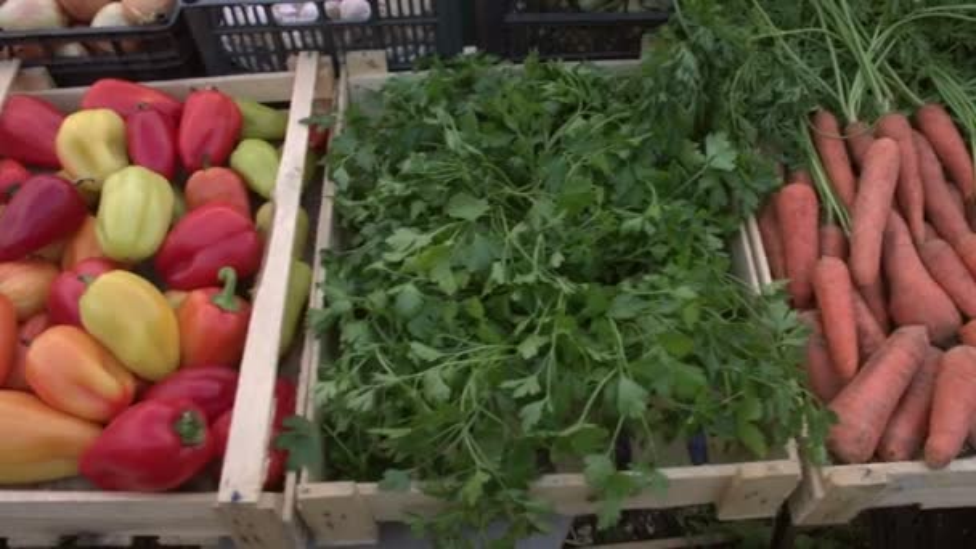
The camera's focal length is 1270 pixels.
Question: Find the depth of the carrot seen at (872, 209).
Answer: The camera is 111.0 cm from the carrot seen at (872, 209).

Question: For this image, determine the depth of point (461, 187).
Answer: It's roughly 103.9 cm from the lens.

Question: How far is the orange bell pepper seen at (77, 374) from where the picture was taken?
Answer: Roughly 98.0 cm.

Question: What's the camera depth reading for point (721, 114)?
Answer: The depth is 111.5 cm.

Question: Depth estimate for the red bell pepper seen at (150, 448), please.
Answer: 93.9 cm or so.

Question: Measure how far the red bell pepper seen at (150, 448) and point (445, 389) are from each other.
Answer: Close to 22.5 cm.

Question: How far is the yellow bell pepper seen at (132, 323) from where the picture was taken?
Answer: Estimated at 99.1 cm.

